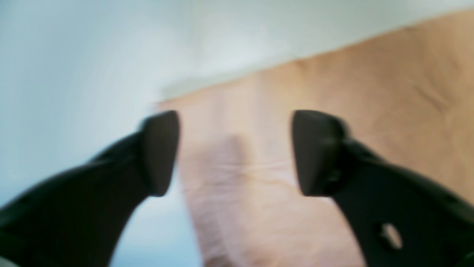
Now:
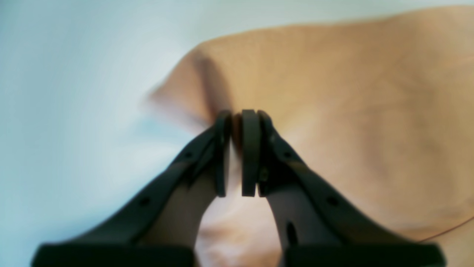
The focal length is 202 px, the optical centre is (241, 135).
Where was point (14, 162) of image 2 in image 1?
[32, 113]
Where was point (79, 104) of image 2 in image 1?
[104, 57]
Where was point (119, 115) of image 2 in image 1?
[151, 73]
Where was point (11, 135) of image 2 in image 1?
[27, 85]
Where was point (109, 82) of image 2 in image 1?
[139, 36]
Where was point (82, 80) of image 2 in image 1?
[107, 30]
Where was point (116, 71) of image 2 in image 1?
[146, 23]
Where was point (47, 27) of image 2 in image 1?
out of view
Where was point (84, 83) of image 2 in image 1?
[110, 34]
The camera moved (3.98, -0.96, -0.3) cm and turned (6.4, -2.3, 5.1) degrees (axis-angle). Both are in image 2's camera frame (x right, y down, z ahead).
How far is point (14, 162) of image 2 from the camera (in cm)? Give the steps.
Same point in image 1: (32, 113)
Lens distortion: too large to triangulate
Depth by eye: about 20.7 cm
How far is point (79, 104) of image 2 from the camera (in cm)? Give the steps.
Same point in image 1: (104, 57)
Lens distortion: small
Corrected for the turn = (104, 57) rotated by (-6.4, 2.3, -5.1) degrees = (115, 95)
Shift in x = 115 - 79 = 36 px
Pixels from centre = 115 - 241 = -126 px
Depth = (focal length * move right - pixels from centre * move ahead) / shift = (202 * 3.98 - (-126) * (-0.3)) / 36 = (803.96 - 37.8) / 36 = 766.16 / 36 = 21.3 cm
